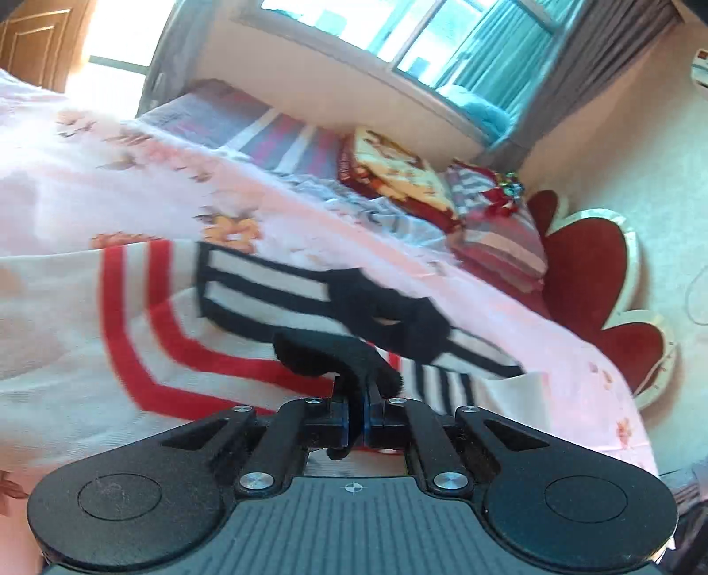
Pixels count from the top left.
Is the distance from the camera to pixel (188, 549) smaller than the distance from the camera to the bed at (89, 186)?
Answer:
Yes.
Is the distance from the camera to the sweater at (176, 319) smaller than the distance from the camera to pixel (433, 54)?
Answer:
Yes.
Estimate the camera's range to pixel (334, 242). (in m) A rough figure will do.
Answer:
I'd say 0.36 m.
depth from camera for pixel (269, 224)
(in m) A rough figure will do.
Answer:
I'd say 0.33 m.
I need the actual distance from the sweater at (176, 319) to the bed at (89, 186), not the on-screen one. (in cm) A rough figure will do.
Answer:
My estimate is 19 cm.
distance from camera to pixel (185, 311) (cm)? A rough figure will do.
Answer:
Somewhere near 21 cm.
